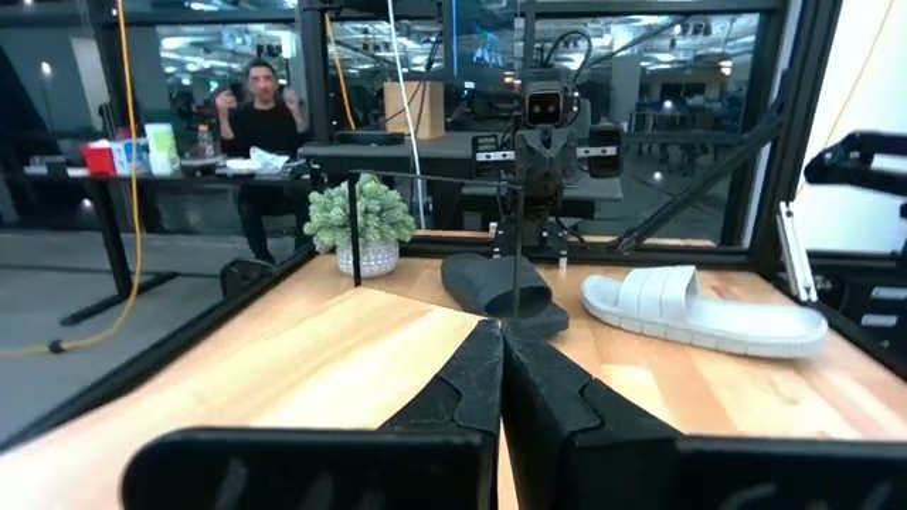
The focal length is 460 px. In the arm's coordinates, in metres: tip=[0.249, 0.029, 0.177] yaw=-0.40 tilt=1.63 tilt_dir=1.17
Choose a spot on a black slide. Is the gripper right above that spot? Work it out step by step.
Black slide: pixel (476, 276)
Where the gripper would land: below the picture
Offset right in the picture ≈ 0.013 m
Offset up in the picture ≈ 0.428 m
Picture right, in the arm's axes = (cos(yaw), sin(yaw)) = (cos(-0.40), sin(-0.40)) = (0.921, -0.389)
Picture up, in the arm's axes = (-sin(yaw), cos(yaw)) = (0.389, 0.921)
Move = offset right × picture right + offset up × picture up = 0.013 × (0.921, -0.389) + 0.428 × (0.389, 0.921) = (0.178, 0.389) m
Target = tip + move = (0.249, 0.029) + (0.178, 0.389) = (0.427, 0.418) m
Length of the move = √(0.178² + 0.389²) = 0.428 m
Lined up (within 0.02 m)? 0.428 ≥ 0.02, so no
